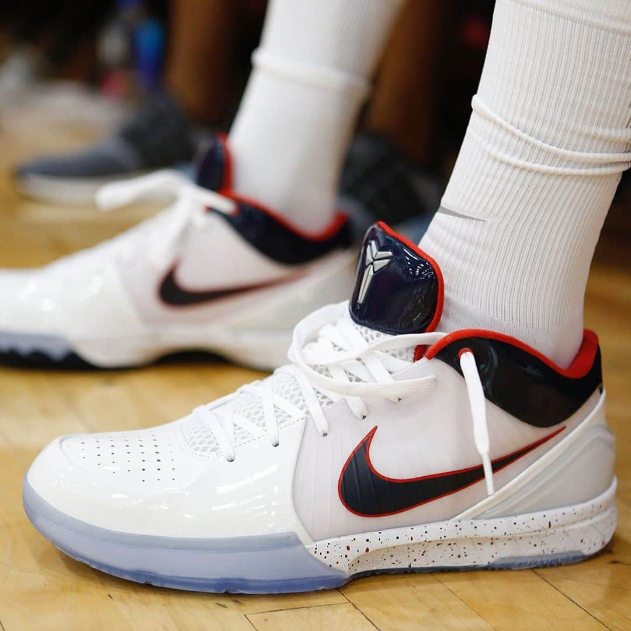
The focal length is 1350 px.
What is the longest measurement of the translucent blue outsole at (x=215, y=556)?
27.9 cm
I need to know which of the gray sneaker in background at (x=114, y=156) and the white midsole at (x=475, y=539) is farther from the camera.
the gray sneaker in background
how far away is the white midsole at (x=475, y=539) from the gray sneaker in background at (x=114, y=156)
93.5 cm
